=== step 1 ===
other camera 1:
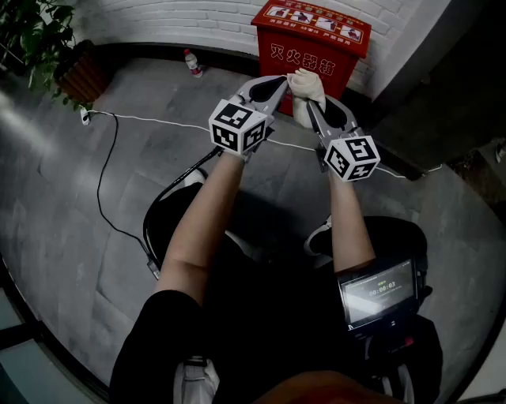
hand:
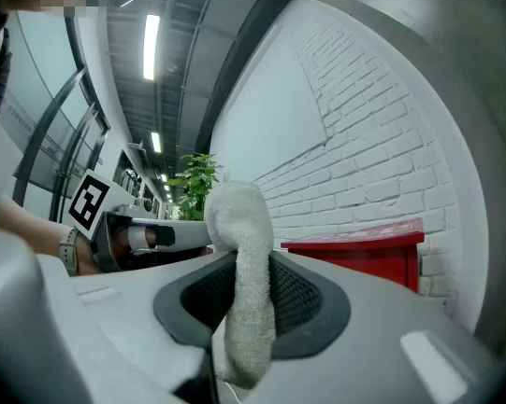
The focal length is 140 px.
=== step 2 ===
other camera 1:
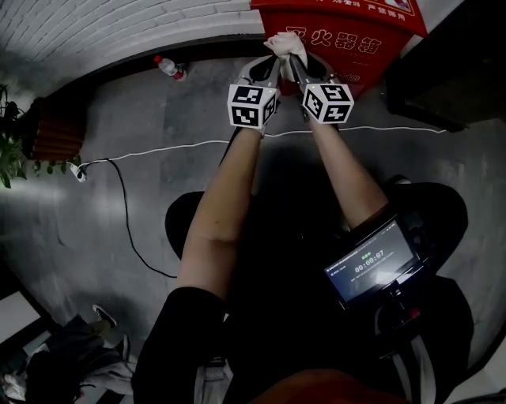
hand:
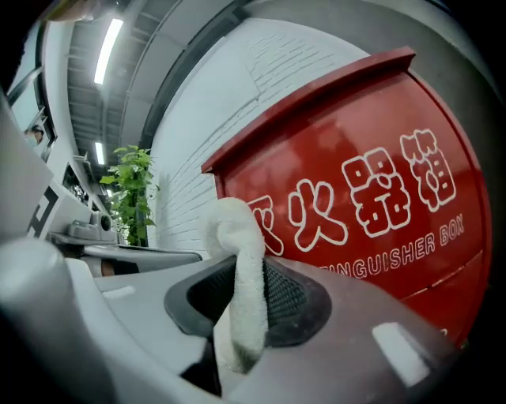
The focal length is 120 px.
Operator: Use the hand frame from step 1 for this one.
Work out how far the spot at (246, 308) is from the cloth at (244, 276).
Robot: From the spot at (246, 308) to the cloth at (244, 276) it is 0.9 in.
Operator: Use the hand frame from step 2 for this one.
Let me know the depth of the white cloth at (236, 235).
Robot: From the look of it, the white cloth at (236, 235) is 4.0 in from the camera.
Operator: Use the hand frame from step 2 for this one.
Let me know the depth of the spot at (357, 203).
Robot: From where the picture was taken, the spot at (357, 203) is about 3.1 in away.
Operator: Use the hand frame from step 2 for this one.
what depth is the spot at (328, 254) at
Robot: The spot at (328, 254) has a depth from the camera of 3.5 in.
